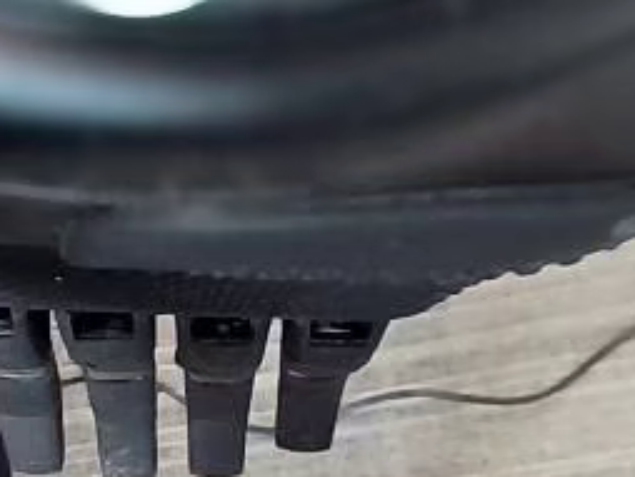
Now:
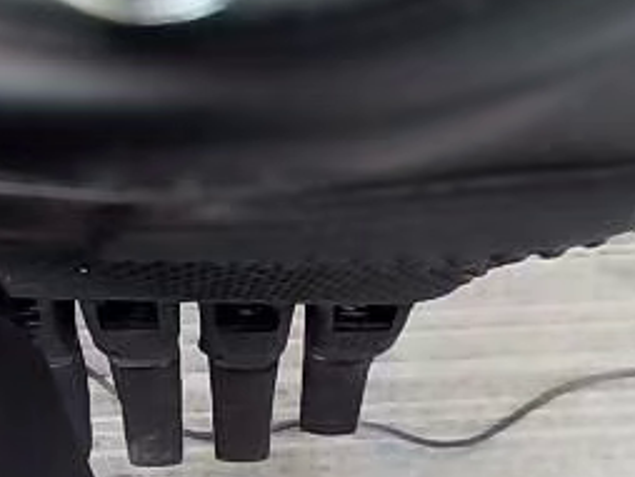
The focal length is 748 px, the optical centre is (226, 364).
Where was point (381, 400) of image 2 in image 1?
[438, 376]
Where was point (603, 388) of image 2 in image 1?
out of view
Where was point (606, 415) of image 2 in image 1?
out of view
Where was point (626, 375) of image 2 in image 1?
out of view
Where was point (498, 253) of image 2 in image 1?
on the gripper
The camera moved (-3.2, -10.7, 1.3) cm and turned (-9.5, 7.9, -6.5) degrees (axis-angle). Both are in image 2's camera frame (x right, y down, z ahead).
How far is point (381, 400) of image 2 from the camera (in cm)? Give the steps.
In image 1: (438, 376)
Lens distortion: small
Without the rotation = (438, 376) rotated by (9.5, -7.9, 6.5) degrees = (336, 270)
Disparity in y = 270 - 400 = -130 px
Pixels from centre = 270 - 364 = -94 px
Depth = (focal length * move down - pixels from centre * move ahead) / disparity = (748 * (-10.7) - (-94) * 1.3) / (-130) = (-8003.6 - (-122.2)) / (-130) = -7881.4 / (-130) = 60.6 cm
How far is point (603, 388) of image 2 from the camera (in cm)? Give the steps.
In image 1: out of view, so can't triangulate
Depth: about 58.3 cm
